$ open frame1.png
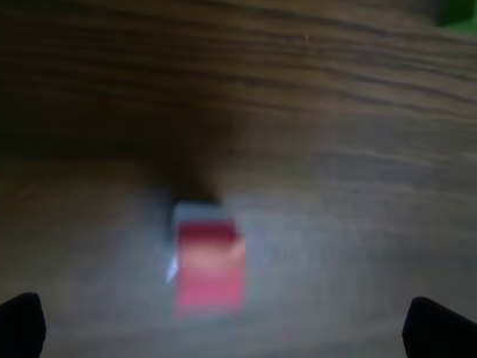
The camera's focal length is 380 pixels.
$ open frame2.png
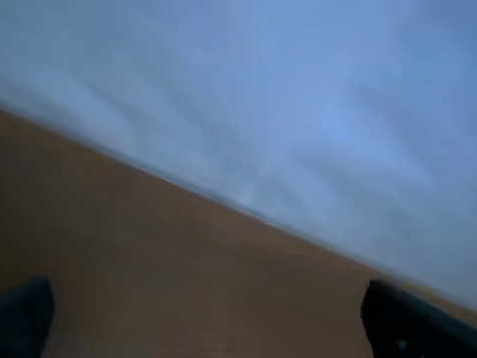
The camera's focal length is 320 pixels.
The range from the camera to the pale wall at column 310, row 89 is 492 mm.
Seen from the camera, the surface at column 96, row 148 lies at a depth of 552 mm.
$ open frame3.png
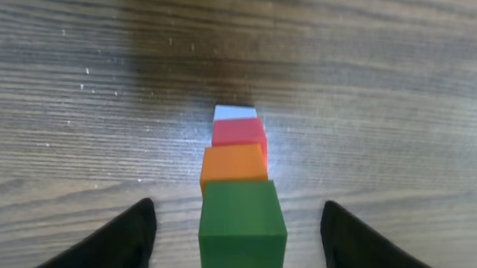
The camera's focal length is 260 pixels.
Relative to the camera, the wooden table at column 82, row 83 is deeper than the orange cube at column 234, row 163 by 51 mm.
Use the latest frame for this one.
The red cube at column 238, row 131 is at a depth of 129 mm.
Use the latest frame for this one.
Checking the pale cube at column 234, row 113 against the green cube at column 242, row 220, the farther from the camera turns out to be the pale cube.
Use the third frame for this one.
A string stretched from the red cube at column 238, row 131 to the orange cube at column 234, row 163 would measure 28 mm.
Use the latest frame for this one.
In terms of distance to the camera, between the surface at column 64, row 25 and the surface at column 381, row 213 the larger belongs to the surface at column 381, row 213.
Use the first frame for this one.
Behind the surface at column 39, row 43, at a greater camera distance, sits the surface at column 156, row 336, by 38 mm.
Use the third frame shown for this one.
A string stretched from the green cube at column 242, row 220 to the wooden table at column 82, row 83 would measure 137 mm.
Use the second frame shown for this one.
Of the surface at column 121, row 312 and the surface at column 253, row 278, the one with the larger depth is the surface at column 253, row 278.
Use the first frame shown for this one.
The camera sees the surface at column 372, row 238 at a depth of 206 mm.
